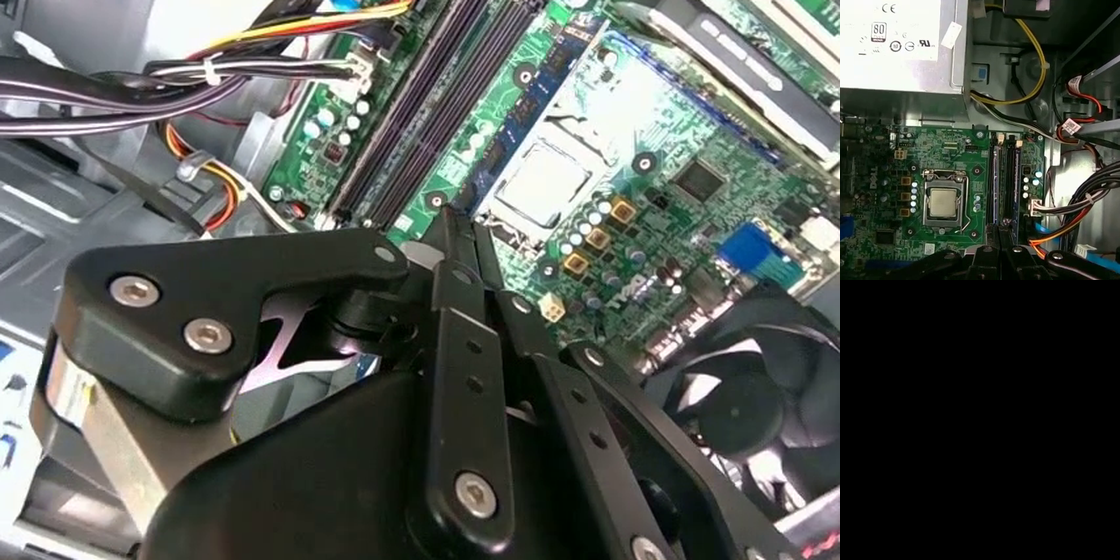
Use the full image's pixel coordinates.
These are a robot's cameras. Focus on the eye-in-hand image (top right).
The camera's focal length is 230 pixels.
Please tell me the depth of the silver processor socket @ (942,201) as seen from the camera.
about 269 millimetres

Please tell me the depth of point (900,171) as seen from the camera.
about 275 millimetres

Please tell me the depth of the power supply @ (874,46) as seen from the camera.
about 137 millimetres

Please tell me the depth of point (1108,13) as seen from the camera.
about 195 millimetres

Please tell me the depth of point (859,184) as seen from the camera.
about 274 millimetres

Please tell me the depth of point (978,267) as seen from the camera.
about 95 millimetres

